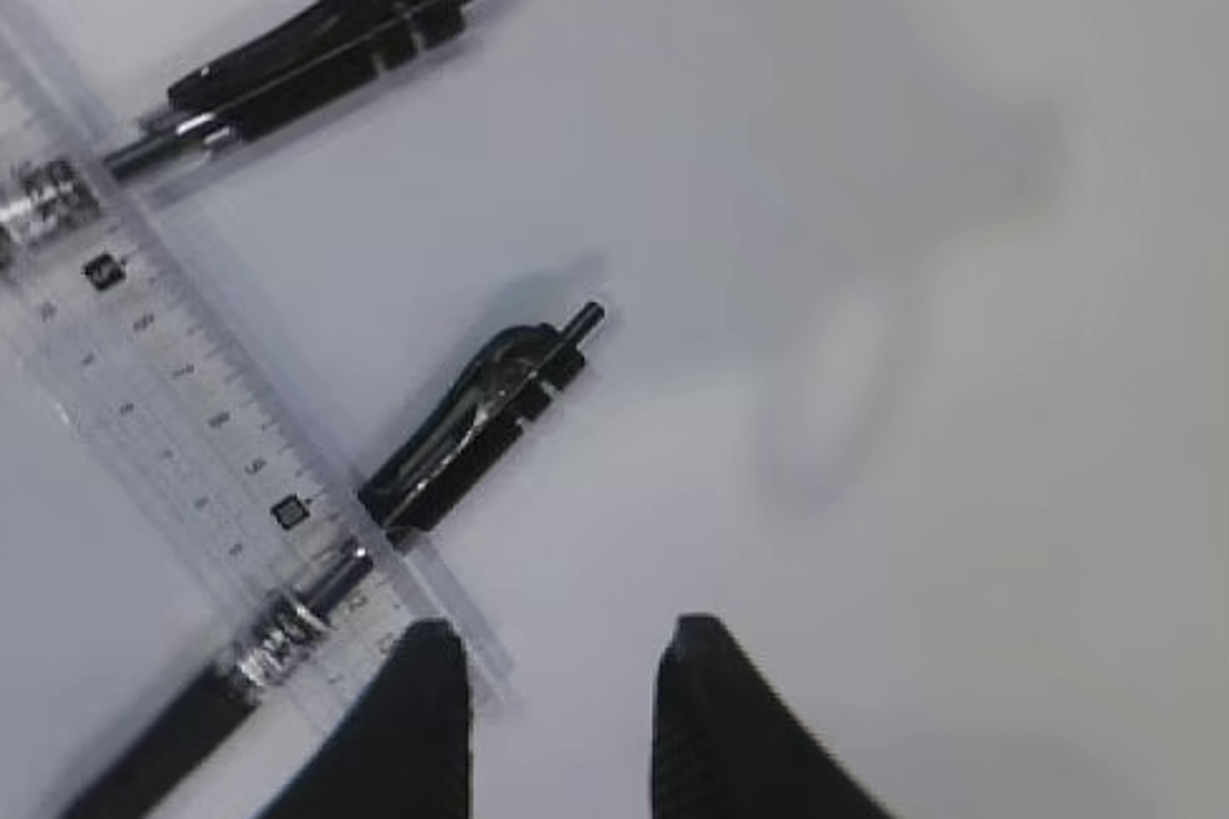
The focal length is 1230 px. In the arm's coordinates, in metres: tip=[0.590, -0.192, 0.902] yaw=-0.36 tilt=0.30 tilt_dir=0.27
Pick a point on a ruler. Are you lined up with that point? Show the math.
Ruler: at (137, 293)
Spot straight below the gripper: (399, 391)
Offset right in the image ≈ -0.042 m
Offset up in the image ≈ 0.021 m
Image right, in the arm's axes = (cos(yaw), sin(yaw)) = (cos(-0.36), sin(-0.36)) = (0.936, -0.352)
Image up, in the arm's axes = (-sin(yaw), cos(yaw)) = (0.352, 0.936)
Move = offset right × image right + offset up × image up = -0.042 × (0.936, -0.352) + 0.021 × (0.352, 0.936) = (-0.032, 0.034) m
New position = tip + move = (0.590, -0.192) + (-0.032, 0.034) = (0.558, -0.158) m
Length of the move = √((-0.032)² + 0.034²) = 0.047 m
Lined up (within 0.02 m)? 0.047 ≥ 0.02, so no
